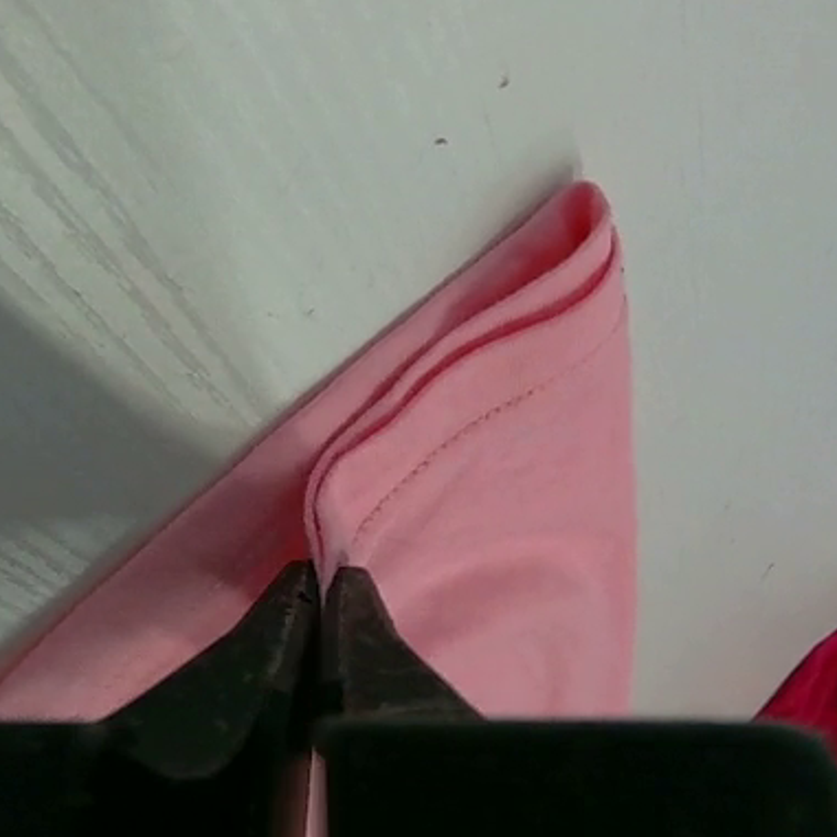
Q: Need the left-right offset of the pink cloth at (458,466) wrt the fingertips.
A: Right 2.5 centimetres
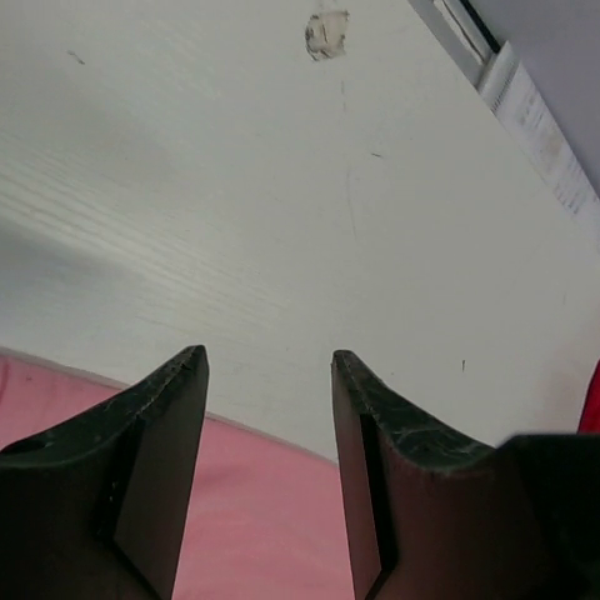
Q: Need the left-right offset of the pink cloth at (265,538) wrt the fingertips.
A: Left 0.7 centimetres
